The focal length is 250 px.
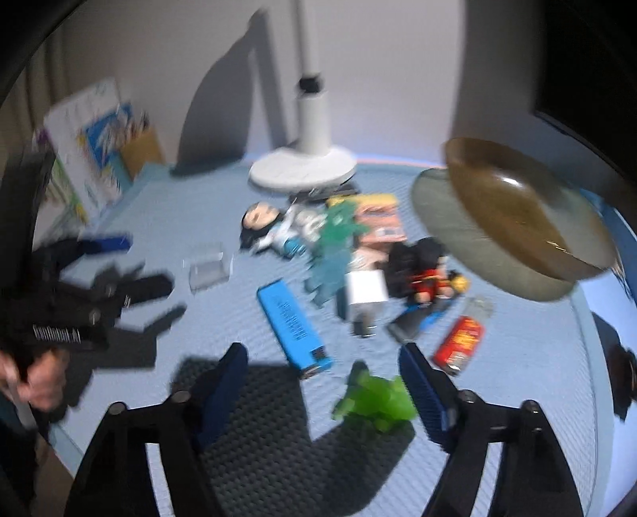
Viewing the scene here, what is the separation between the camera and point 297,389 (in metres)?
0.140

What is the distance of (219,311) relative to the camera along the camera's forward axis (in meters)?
0.179

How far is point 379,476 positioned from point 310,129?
37.9 centimetres

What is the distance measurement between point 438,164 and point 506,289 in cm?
27.9

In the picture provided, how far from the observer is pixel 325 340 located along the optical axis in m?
0.161

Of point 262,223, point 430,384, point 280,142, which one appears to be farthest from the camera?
point 280,142

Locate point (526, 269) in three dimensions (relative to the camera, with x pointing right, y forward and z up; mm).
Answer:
(218, 191, 11)

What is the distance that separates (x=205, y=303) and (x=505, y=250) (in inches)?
10.06

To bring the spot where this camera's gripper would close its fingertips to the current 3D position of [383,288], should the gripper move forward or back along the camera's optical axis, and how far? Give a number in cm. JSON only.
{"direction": "forward", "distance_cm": 2.6}

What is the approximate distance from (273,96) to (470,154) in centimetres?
32.3

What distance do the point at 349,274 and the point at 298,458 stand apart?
0.121 metres

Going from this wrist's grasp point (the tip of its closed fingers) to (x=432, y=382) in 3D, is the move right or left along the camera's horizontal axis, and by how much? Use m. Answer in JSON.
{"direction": "right", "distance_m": 0.041}

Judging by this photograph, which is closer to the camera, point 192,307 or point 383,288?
point 383,288

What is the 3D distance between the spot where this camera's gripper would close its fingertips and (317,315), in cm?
4.7

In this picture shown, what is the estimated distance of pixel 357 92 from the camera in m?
0.295

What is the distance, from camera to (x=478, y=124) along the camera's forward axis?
0.279 meters

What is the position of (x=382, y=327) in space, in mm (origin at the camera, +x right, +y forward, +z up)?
(43, 165, -33)

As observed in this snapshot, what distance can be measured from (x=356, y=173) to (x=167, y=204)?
0.274 m

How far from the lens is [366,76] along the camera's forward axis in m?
0.271

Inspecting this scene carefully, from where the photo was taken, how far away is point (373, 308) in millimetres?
155

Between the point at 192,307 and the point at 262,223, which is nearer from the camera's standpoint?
the point at 192,307

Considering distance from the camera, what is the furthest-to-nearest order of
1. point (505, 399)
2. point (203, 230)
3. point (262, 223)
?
point (203, 230) → point (262, 223) → point (505, 399)

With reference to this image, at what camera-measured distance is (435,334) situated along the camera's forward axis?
158 millimetres

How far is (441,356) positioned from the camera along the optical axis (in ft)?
0.458

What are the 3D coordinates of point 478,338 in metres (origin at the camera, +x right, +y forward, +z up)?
(0.115, 0.149, -0.042)

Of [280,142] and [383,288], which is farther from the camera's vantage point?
[280,142]

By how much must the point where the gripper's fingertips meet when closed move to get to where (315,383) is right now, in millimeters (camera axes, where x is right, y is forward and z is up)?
(-5, 13, -27)
